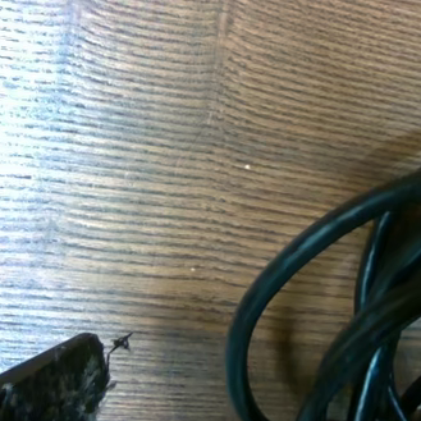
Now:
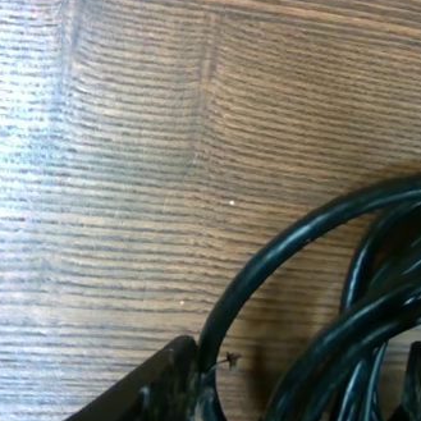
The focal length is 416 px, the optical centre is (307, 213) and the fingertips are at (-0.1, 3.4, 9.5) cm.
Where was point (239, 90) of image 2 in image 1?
[258, 47]
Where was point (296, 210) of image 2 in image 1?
[313, 176]
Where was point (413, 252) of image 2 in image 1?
out of view
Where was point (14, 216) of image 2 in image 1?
[20, 174]
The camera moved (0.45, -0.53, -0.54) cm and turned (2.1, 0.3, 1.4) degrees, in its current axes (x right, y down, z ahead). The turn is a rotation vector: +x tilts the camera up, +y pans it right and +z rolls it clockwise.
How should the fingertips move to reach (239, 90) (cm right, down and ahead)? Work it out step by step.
Same point in image 1: (258, 47)
Lens distortion: small
Corrected for the turn = (258, 47) rotated by (-2.1, -0.3, -1.4) degrees = (253, 66)
Shift in y = 66 − 90 = -24 px
Pixels from centre = 66 − 213 = -147 px
Depth = (focal length × move down − pixels from centre × move ahead) / shift = (416 × (-0.53) − (-147) × (-0.54)) / (-24) = (-220.48 − 79.38) / (-24) = -299.86 / (-24) = 12.5 cm
Right of the camera = (x − centre x) × depth / focal length = (239 − 307) × 12.5 / 416 = -2.0 cm
Down from the camera = (y − centre y) × depth / focal length = (90 − 213) × 12.5 / 416 = -3.7 cm
Offset = (right, down, depth) − fingertips = (-2.0, -3.7, 12.5) − (-0.1, 3.4, 9.5) = (-1.9, -7.1, 3.0) cm
Would the fingertips close on that exact spot? no
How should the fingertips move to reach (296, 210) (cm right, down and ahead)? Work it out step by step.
Same point in image 1: (313, 176)
Lens distortion: small
Corrected for the turn = (313, 176) rotated by (-2.1, -0.3, -1.4) degrees = (310, 191)
Shift in y = 191 − 210 = -19 px
Pixels from centre = 191 − 213 = -22 px
Depth = (focal length × move down − pixels from centre × move ahead) / shift = (416 × (-0.53) − (-22) × (-0.54)) / (-19) = (-220.48 − 11.88) / (-19) = -232.36 / (-19) = 12.2 cm
Right of the camera = (x − centre x) × depth / focal length = (296 − 307) × 12.2 / 416 = -0.3 cm
Down from the camera = (y − centre y) × depth / focal length = (210 − 213) × 12.2 / 416 = -0.1 cm
Offset = (right, down, depth) − fingertips = (-0.3, -0.1, 12.2) − (-0.1, 3.4, 9.5) = (-0.2, -3.5, 2.7) cm
Would the fingertips close on that exact spot? no
